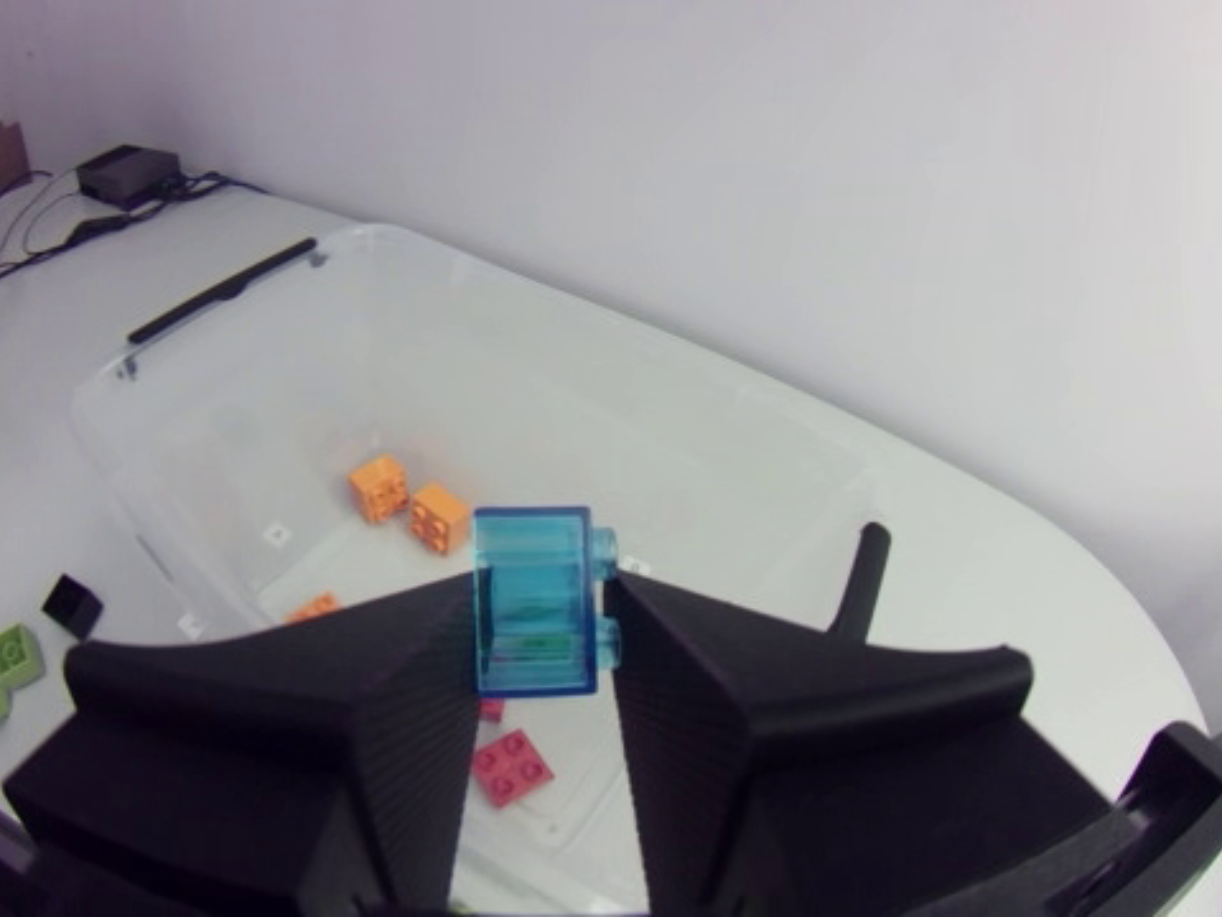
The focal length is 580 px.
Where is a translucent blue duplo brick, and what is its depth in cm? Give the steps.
Location: (535, 587)
Opposite edges: (542, 508), (548, 697)
Size in the image = √((548 − 542)² + (697 − 508)²) = 189 px
Real size ≈ 3.3 cm
Depth = focal length × real size / size in the image = 580 × 3.3 / 189 = 10.1 cm
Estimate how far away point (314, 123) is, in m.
0.609
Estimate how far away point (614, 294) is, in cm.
58.0
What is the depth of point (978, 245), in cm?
36.9
